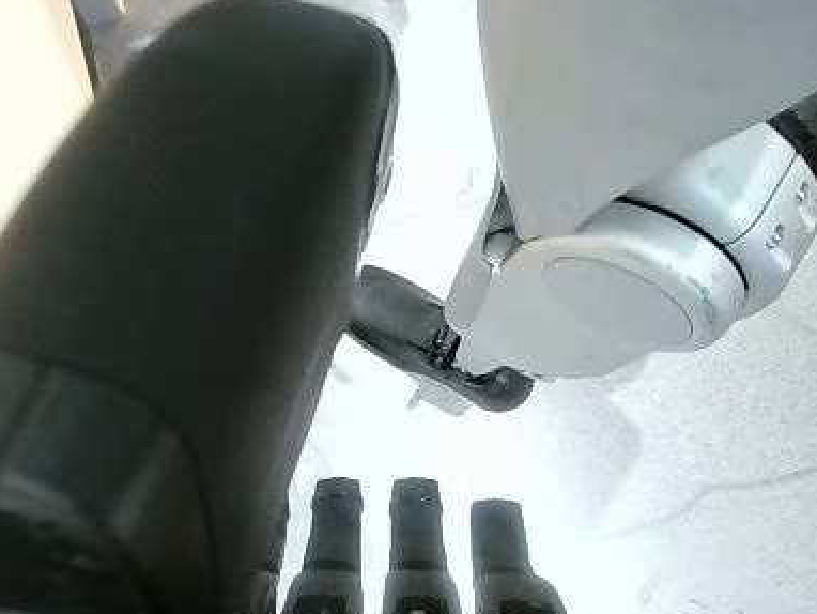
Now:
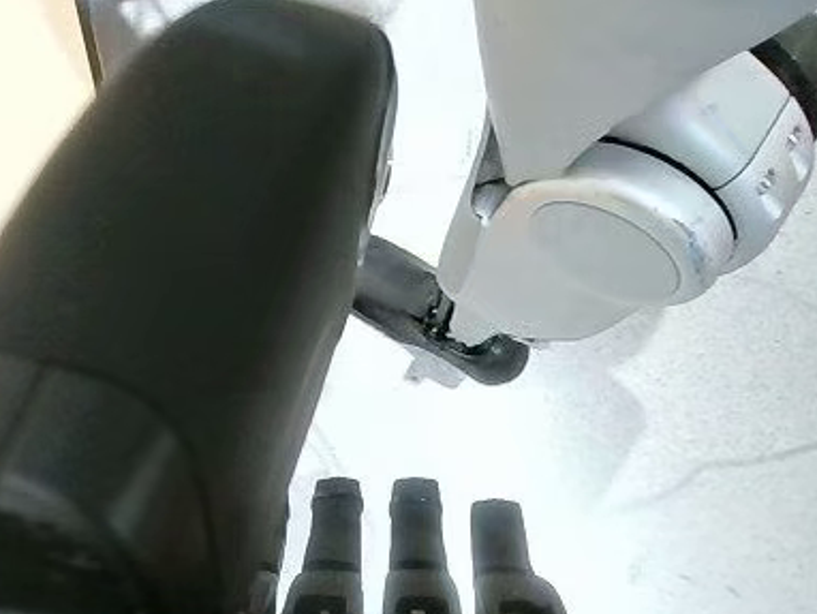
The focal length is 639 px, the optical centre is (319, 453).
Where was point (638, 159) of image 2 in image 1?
[650, 218]
